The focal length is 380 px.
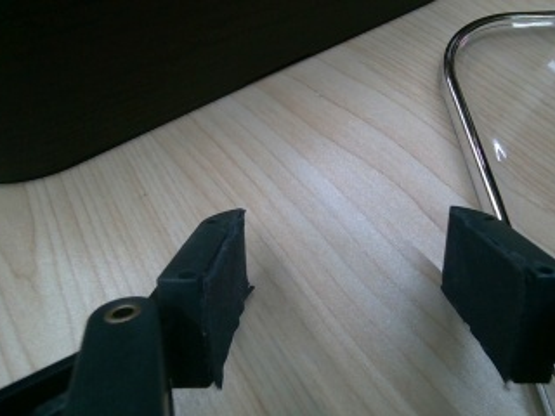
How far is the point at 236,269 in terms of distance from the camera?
0.274 feet

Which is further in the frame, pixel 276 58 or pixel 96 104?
pixel 276 58

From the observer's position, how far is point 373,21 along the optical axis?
0.16 meters

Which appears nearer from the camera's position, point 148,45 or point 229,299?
point 229,299

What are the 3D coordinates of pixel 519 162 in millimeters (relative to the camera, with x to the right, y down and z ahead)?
(82, -16, 120)

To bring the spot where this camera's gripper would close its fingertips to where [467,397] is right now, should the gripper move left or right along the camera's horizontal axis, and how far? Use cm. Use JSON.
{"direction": "right", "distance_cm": 2.7}

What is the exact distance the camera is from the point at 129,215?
0.12 metres

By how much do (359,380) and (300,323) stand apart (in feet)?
0.07

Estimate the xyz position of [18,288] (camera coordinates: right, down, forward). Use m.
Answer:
(-0.073, 0.023, 0.114)

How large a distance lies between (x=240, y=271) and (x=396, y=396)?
4.9 centimetres

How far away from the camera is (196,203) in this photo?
12.3 centimetres

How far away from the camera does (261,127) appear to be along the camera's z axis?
0.14m

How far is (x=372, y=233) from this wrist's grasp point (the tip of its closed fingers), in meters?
0.009

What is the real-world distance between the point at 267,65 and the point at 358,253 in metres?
0.08

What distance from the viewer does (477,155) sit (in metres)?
0.12

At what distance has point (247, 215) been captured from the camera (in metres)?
0.12

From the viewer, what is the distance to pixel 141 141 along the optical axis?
139 millimetres

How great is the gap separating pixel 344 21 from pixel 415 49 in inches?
1.28

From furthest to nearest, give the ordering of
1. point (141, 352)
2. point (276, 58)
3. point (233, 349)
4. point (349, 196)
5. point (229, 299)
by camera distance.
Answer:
point (276, 58)
point (349, 196)
point (233, 349)
point (229, 299)
point (141, 352)

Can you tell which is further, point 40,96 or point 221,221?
point 40,96

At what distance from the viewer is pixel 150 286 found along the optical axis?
0.11 metres

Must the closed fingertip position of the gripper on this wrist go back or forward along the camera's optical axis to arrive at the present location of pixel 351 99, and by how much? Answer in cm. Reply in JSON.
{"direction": "forward", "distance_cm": 3.1}

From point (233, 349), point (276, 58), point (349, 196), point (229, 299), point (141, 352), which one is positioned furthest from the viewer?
point (276, 58)

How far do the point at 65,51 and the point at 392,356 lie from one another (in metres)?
0.12

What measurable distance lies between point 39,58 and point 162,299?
0.259 ft

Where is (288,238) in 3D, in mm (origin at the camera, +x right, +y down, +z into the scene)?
(4, 9, 114)

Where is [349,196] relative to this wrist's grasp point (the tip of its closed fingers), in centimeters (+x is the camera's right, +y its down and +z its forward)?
(0.4, -1.2, 0.9)
